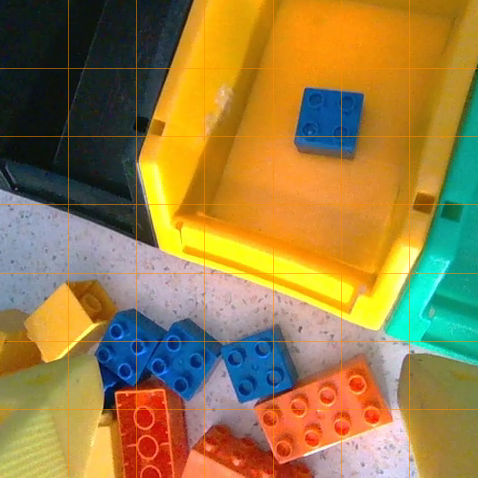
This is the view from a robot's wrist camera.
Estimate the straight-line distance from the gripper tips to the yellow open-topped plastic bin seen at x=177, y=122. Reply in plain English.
Straight-line range from the fingertips to the yellow open-topped plastic bin seen at x=177, y=122: 0.13 metres.
